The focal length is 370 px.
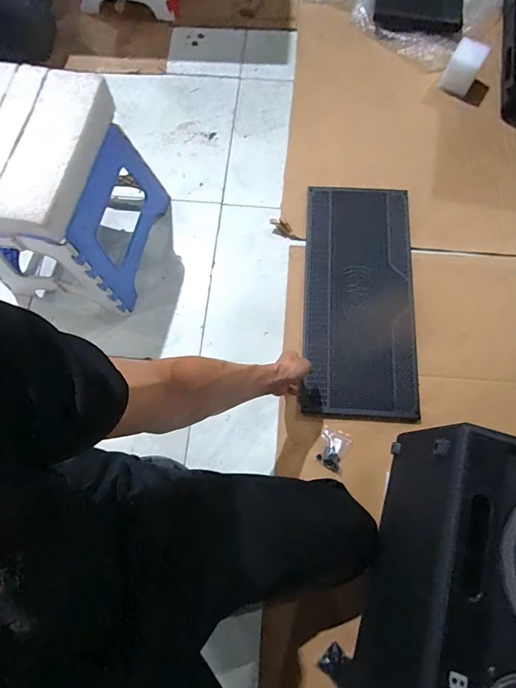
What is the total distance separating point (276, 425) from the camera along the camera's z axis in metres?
0.743

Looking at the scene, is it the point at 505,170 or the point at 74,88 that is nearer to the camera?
the point at 74,88

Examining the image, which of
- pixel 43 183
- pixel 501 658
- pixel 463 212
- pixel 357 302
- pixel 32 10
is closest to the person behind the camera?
pixel 501 658

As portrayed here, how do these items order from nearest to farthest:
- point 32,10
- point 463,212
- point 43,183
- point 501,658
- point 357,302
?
point 501,658 < point 43,183 < point 357,302 < point 463,212 < point 32,10

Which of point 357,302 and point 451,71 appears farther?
point 451,71

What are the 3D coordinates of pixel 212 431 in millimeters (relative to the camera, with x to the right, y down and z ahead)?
(-92, 175, 735)

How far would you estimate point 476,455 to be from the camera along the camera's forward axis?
435 millimetres

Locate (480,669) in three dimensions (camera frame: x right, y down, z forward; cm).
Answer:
(22.6, 33.1, 37.5)

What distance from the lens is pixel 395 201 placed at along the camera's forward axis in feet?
2.780

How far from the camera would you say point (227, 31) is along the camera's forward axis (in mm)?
1010

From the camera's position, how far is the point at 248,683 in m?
0.622

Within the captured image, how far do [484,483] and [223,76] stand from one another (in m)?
1.095

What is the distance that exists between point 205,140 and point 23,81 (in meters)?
0.434

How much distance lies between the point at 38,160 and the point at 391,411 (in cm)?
73.2

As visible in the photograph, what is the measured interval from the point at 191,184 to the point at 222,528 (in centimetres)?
75.1

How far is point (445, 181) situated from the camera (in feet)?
2.967

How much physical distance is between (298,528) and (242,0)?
1.315 meters

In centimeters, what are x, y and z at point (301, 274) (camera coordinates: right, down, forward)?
(9.9, -15.7, 83.1)

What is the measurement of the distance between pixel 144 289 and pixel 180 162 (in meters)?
0.334

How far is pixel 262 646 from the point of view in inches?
26.00

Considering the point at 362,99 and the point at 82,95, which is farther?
the point at 362,99

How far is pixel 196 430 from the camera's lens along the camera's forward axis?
733 millimetres

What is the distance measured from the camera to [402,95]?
950 mm
